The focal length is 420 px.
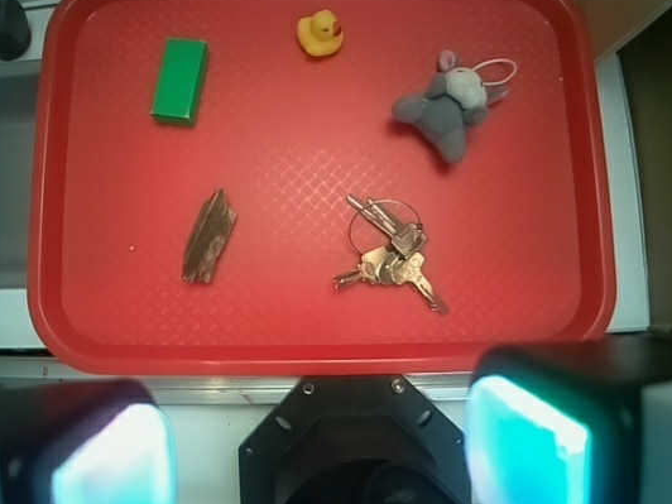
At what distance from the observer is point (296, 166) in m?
0.30

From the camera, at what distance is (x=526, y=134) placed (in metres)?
0.32

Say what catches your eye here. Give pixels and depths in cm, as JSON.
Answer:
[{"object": "duck", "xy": [318, 36], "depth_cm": 30.6}]

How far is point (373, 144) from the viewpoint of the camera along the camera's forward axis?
0.31 meters

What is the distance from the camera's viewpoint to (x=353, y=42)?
0.32m

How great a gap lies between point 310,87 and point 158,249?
0.16 metres

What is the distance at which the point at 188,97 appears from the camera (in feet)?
0.98

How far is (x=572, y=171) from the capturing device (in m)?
0.32

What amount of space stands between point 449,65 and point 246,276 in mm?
216

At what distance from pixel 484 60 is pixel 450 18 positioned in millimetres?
43

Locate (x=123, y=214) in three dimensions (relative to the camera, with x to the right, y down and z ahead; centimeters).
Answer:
(-15.5, -2.8, 29.6)

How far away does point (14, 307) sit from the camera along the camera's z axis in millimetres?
293

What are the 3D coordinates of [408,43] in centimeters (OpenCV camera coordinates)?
(5.6, -15.9, 31.8)

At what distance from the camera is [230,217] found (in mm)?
295
